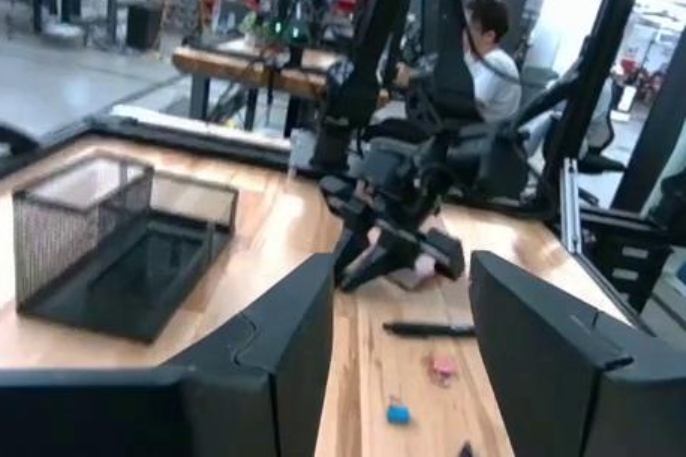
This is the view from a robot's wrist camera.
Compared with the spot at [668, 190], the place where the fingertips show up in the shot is lower.
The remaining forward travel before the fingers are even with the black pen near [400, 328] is 28 cm.
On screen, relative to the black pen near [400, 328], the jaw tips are higher.
